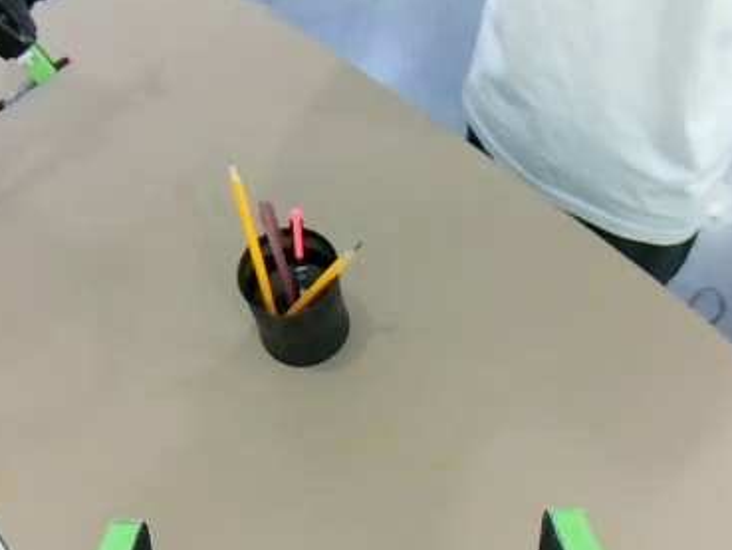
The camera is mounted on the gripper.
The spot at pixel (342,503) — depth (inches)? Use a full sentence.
Along the camera's viewing axis, the spot at pixel (342,503) is 22.3 in out.
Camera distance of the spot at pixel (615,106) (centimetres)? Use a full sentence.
Along the camera's viewing axis, the spot at pixel (615,106) is 68.6 cm out.
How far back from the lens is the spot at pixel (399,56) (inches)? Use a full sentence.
Looking through the camera, the spot at pixel (399,56) is about 87.0 in away.
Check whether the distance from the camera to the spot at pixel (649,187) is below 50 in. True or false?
true
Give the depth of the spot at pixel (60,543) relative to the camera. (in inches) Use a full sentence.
In camera coordinates, the spot at pixel (60,543) has a depth of 22.0 in.
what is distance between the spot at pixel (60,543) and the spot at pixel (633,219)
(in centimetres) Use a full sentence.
The spot at pixel (633,219) lies at a distance from the spot at pixel (60,543) of about 68.9 cm.
